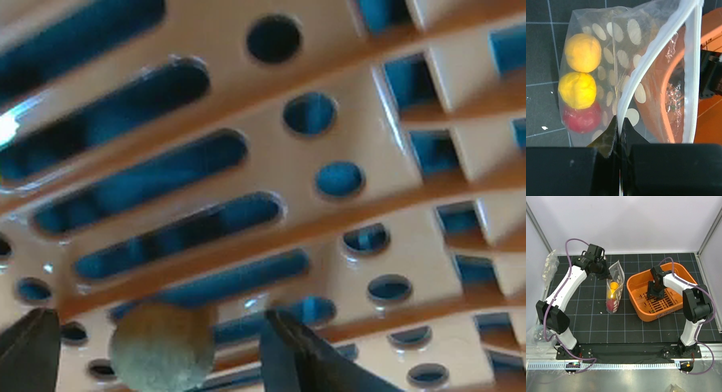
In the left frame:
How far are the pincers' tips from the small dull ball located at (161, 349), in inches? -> 0.4in
